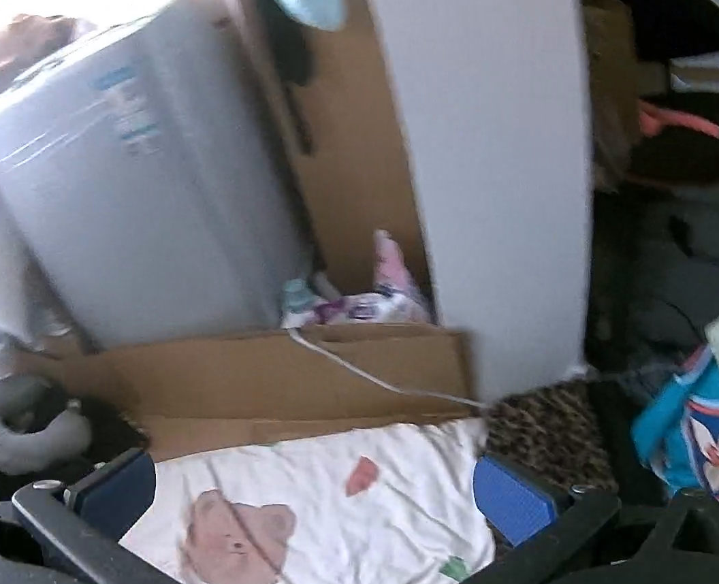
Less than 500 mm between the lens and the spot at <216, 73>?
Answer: no
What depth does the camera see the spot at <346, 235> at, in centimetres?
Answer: 109.4 cm
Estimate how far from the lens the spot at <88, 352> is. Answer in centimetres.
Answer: 96.9 cm
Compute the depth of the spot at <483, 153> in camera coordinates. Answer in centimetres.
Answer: 62.2 cm
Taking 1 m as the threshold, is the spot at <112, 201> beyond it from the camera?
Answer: no
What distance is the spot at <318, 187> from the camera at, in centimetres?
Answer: 102.5 cm
